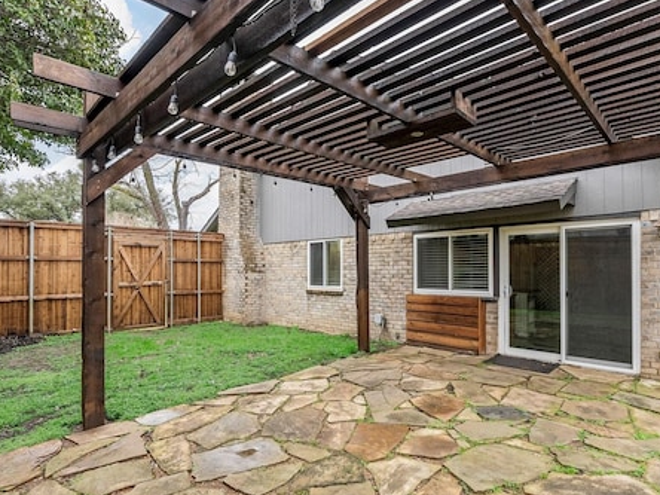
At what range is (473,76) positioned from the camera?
275cm

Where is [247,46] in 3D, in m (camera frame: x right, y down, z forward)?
(-0.40, -1.02, 2.07)

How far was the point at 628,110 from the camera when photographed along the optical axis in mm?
3214

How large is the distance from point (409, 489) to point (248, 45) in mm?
2753

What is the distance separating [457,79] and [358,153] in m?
1.94

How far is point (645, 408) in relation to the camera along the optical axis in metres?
3.40

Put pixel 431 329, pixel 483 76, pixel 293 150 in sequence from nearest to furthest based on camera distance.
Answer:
pixel 483 76 → pixel 293 150 → pixel 431 329

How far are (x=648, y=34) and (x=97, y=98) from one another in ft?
13.0

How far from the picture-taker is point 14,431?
363 cm

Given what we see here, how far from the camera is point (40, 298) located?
8432mm

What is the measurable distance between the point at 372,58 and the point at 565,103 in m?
1.82

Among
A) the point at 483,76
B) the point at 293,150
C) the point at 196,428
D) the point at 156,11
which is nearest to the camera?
the point at 156,11

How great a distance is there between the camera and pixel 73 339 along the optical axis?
796 cm

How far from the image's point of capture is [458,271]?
6283mm

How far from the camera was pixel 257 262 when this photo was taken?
33.5 ft

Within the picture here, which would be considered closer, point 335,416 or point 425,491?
point 425,491

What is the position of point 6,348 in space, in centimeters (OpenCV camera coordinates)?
(-553, 178, 723)

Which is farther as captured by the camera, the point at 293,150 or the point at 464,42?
the point at 293,150

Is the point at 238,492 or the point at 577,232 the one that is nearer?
the point at 238,492

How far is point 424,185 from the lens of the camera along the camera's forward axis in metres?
5.34

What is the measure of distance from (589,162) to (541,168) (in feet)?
1.61

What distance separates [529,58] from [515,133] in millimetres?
1478

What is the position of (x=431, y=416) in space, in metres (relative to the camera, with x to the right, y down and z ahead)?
(0.98, 1.61, 3.47)
